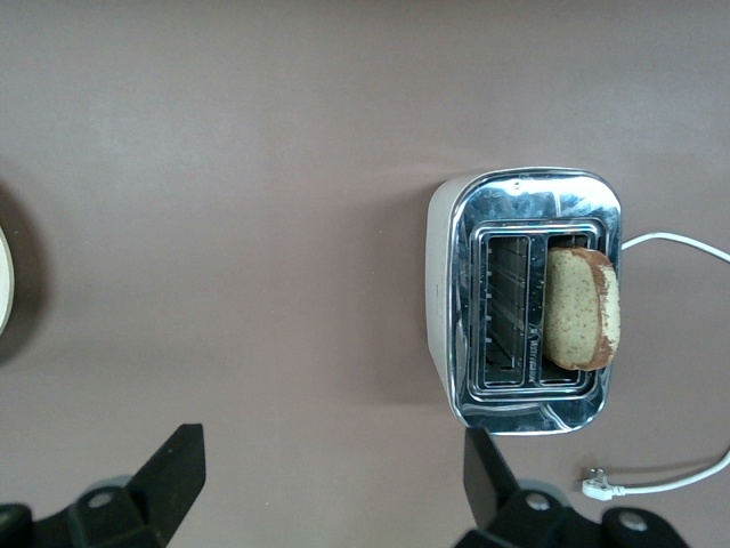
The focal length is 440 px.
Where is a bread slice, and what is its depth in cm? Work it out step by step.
Location: (582, 330)
Opposite edges: (581, 248), (581, 369)
Size in the image = 369 - 248 = 121 px
Physical size ≈ 10.1 cm
Distance from the camera = focal length · physical size / size in the image = 440 · 10.1 / 121 = 36.7 cm
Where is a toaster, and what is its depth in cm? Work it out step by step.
Location: (495, 223)
Opposite edges: (523, 168), (523, 434)
Size in the image = 434 - 168 = 266 px
Physical size ≈ 24.4 cm
Distance from the camera = focal length · physical size / size in the image = 440 · 24.4 / 266 = 40.4 cm
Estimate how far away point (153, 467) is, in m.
0.119
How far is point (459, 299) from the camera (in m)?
0.393
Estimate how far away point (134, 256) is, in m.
0.556
